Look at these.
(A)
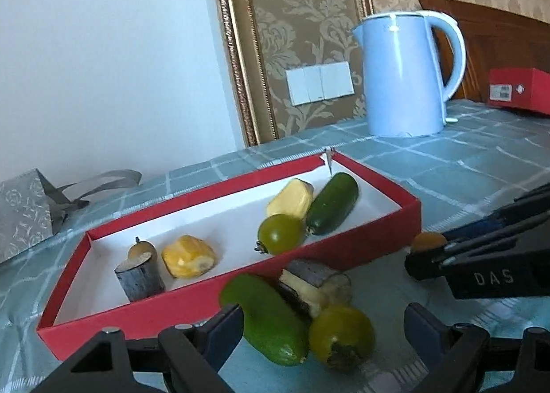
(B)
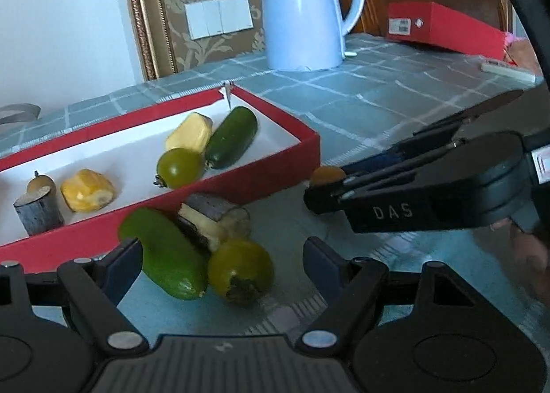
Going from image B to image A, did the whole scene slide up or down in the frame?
down

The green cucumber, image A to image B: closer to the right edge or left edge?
left edge

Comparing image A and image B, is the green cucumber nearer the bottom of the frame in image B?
no

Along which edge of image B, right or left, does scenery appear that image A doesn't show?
right

